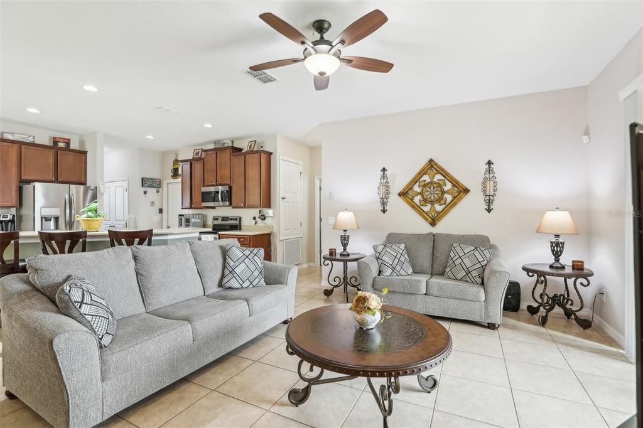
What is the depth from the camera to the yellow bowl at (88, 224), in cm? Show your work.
Opposite edges: (76, 219), (104, 219)
Real size across the line of sight ≈ 32.9 cm
Size in pixels = 104 - 76 = 28 px
Focal length ≈ 320 px
Depth = focal length * real size / size in pixels = 320 * 32.9 / 28 = 376.0 cm
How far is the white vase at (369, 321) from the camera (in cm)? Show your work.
Opposite edges: (355, 320), (381, 318)
Real size across the line of sight ≈ 17.4 cm
Size in pixels = sqrt((381 - 355)^2 + (320 - 318)^2) = 26 px
Depth = focal length * real size / size in pixels = 320 * 17.4 / 26 = 214.2 cm
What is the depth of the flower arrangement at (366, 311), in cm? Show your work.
Opposite edges: (369, 291), (369, 329)
Real size across the line of sight ≈ 24.2 cm
Size in pixels = 329 - 291 = 38 px
Depth = focal length * real size / size in pixels = 320 * 24.2 / 38 = 203.8 cm
